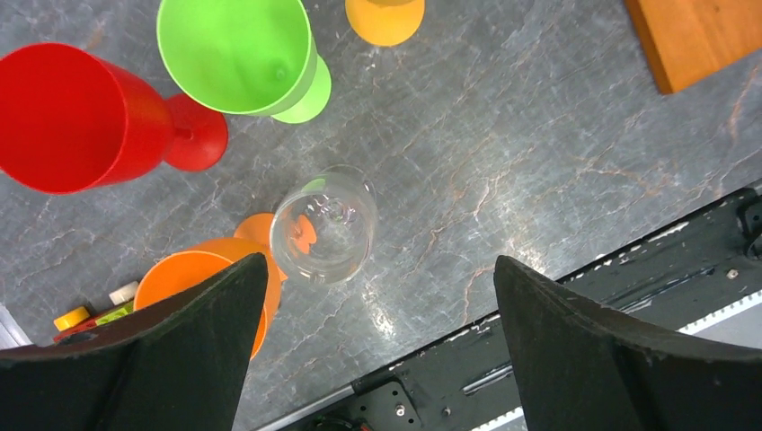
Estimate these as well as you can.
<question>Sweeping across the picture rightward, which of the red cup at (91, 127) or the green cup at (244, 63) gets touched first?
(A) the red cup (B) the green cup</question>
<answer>A</answer>
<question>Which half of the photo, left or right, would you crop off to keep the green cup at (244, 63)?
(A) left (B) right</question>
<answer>B</answer>
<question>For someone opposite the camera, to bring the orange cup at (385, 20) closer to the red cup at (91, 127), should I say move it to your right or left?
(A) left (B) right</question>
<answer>B</answer>
